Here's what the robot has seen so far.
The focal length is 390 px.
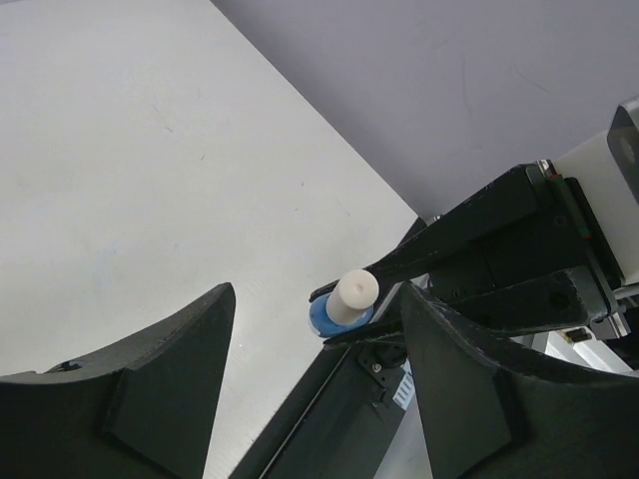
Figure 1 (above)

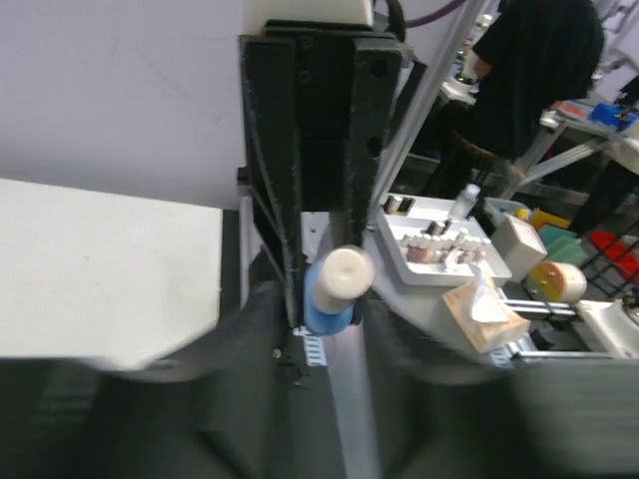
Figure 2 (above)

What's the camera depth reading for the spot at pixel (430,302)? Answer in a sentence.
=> The photo places the spot at pixel (430,302) at a depth of 785 millimeters.
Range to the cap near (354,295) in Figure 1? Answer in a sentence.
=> The camera sees the cap near (354,295) in Figure 1 at a depth of 182 millimeters.
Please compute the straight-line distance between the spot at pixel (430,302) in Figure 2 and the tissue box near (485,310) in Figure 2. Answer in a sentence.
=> Taking depth into account, the spot at pixel (430,302) in Figure 2 and the tissue box near (485,310) in Figure 2 are 117 millimeters apart.
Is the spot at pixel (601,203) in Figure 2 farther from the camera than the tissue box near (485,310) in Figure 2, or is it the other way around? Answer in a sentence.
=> Of the spot at pixel (601,203) in Figure 2 and the tissue box near (485,310) in Figure 2, the camera is farther from the spot at pixel (601,203) in Figure 2.
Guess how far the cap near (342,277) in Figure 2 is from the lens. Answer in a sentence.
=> Measured from the camera, the cap near (342,277) in Figure 2 is 133 millimeters away.
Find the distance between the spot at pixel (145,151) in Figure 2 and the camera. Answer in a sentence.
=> The spot at pixel (145,151) in Figure 2 has a depth from the camera of 737 millimeters.
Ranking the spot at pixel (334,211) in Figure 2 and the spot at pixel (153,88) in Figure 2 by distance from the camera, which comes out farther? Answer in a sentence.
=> Looking at the spot at pixel (334,211) in Figure 2 and the spot at pixel (153,88) in Figure 2, the one further back is the spot at pixel (153,88) in Figure 2.
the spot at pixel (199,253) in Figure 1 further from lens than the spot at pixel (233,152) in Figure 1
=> no
